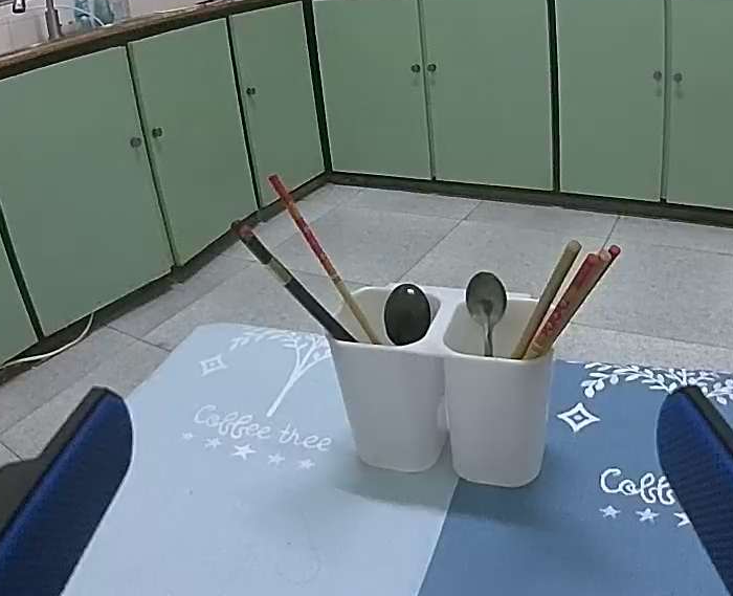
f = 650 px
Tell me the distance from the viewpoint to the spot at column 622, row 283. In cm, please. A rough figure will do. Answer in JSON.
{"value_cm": 162}
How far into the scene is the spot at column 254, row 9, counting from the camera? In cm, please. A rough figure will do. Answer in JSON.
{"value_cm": 200}
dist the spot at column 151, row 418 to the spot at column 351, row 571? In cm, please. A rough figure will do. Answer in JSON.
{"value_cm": 25}
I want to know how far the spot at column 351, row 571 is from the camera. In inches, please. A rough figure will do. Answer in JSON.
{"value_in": 16}
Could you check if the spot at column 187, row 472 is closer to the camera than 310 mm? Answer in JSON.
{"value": false}
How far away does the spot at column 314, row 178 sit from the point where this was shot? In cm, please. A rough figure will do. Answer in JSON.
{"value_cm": 249}
